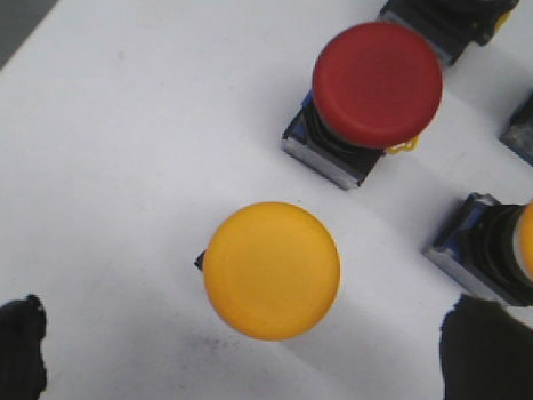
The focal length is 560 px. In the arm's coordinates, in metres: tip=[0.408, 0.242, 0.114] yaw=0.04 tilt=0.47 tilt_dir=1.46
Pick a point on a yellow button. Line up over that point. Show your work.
Yellow button: pixel (273, 270)
Going straight down, the gripper lands at: (217, 321)
Offset right in the picture: about 0.010 m
Offset up in the picture: about 0.021 m
Picture right, in the arm's axes = (cos(yaw), sin(yaw)) = (cos(0.04), sin(0.04)) = (0.999, 0.040)
Picture up, in the arm's axes = (-sin(yaw), cos(yaw)) = (-0.040, 0.999)
Move = offset right * picture right + offset up * picture up = 0.010 * (0.999, 0.040) + 0.021 * (-0.040, 0.999) = (0.009, 0.021) m
New position = tip + move = (0.408, 0.242) + (0.009, 0.021) = (0.417, 0.263) m
Length of the move = sqrt(0.009^2 + 0.021^2) = 0.023 m
Lined up to begin with (within 0.02 m)? 0.023 >= 0.02, so no
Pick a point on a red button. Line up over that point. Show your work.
Red button: pixel (377, 84)
Going straight down, the gripper lands at: (217, 321)
Offset right in the picture: about 0.039 m
Offset up in the picture: about 0.075 m
Picture right, in the arm's axes = (cos(yaw), sin(yaw)) = (cos(0.04), sin(0.04)) = (0.999, 0.040)
Picture up, in the arm's axes = (-sin(yaw), cos(yaw)) = (-0.040, 0.999)
Move = offset right * picture right + offset up * picture up = 0.039 * (0.999, 0.040) + 0.075 * (-0.040, 0.999) = (0.036, 0.076) m
New position = tip + move = (0.408, 0.242) + (0.036, 0.076) = (0.444, 0.318) m
Length of the move = sqrt(0.036^2 + 0.076^2) = 0.084 m
Lined up to begin with (within 0.02 m)? 0.084 >= 0.02, so no
